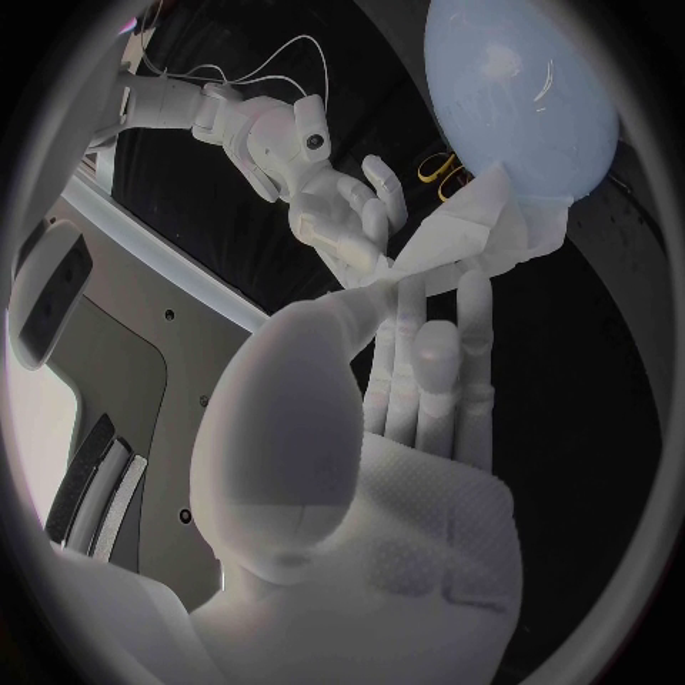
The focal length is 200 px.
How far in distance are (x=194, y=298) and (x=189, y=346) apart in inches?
13.17

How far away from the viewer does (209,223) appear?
1.080 metres

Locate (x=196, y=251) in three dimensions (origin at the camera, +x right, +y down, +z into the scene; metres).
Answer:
(-1.214, -0.595, 1.240)

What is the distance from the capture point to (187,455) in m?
0.880

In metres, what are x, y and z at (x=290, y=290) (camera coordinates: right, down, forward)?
(-0.496, -0.383, 1.702)

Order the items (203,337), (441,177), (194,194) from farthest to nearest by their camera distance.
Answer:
1. (203,337)
2. (194,194)
3. (441,177)

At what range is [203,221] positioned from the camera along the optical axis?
1059mm

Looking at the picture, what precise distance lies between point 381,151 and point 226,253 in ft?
4.139

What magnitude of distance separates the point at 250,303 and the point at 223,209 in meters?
0.852

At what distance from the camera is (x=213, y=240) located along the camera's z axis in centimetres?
119.7

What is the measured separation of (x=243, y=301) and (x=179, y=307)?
64.1cm

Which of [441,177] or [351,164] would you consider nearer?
[441,177]

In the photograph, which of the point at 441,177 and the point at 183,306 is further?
the point at 183,306

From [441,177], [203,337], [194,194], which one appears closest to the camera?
[441,177]

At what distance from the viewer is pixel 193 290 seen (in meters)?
1.259

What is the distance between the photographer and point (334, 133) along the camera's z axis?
2.581 ft

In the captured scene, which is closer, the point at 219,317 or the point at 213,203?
the point at 213,203

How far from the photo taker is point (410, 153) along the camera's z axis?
823 millimetres

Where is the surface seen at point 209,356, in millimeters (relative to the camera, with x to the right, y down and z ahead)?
(-1027, 80, 1254)

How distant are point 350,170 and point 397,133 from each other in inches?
12.32

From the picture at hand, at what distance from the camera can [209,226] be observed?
3.596 feet

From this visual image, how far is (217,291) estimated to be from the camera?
1.465m

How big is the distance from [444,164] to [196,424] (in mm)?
1536
